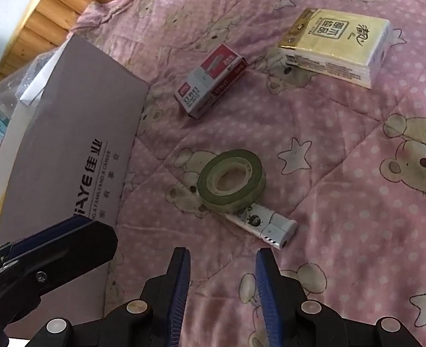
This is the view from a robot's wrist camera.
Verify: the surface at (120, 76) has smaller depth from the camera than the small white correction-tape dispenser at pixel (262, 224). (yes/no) no
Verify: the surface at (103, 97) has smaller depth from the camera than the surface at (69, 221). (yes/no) no
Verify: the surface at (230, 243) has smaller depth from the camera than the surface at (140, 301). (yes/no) no
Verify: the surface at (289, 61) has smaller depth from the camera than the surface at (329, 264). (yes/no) no
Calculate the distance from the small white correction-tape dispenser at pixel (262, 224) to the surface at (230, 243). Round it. ~3 cm
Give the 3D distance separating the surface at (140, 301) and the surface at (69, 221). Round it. ~9 cm
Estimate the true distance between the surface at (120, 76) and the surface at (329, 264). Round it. ~28 cm
